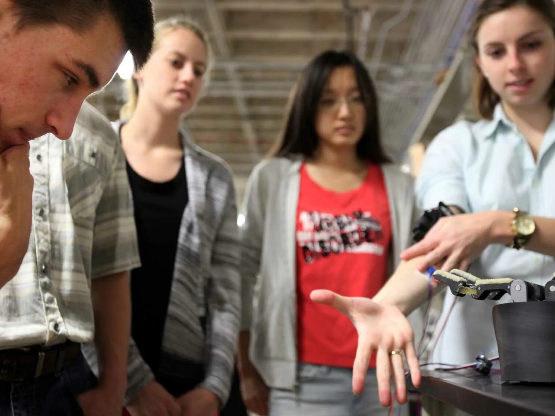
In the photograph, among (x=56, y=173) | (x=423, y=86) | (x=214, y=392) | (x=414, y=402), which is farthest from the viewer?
(x=423, y=86)

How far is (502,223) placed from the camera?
112 centimetres

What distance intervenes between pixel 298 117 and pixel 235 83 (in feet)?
12.3

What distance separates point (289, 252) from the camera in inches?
66.0

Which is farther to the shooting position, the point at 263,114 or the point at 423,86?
the point at 263,114

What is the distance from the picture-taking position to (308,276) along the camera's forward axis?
1.67 metres

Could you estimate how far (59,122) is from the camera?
2.68 feet

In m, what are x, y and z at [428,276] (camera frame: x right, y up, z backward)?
(0.28, -0.13, -1.17)

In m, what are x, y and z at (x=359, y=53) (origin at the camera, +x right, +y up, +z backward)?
(0.66, 1.25, -5.07)

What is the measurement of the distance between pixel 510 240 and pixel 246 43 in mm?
4464

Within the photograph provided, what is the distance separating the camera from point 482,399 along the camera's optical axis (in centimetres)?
66

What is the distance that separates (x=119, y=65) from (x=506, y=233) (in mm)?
711

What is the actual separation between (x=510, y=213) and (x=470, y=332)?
27cm

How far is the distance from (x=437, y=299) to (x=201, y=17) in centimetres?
319

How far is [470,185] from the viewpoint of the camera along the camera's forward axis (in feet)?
4.38

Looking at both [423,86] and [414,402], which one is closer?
[414,402]

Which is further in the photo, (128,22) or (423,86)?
(423,86)

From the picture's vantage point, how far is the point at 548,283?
794 mm

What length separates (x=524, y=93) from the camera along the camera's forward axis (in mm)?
1357

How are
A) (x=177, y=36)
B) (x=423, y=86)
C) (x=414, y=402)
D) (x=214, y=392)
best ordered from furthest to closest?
(x=423, y=86) → (x=414, y=402) → (x=177, y=36) → (x=214, y=392)

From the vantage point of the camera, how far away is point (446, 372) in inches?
40.4

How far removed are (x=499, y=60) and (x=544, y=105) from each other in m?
0.15

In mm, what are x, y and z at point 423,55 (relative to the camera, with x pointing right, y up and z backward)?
(1121, 1167, -4804)
